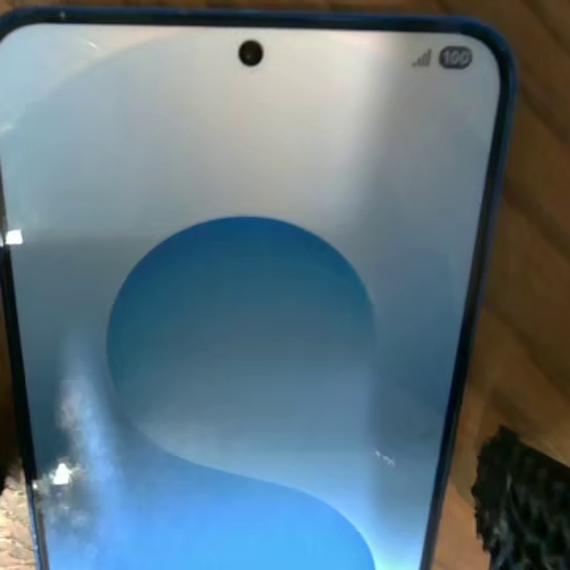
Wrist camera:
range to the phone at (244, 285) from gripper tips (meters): 0.04
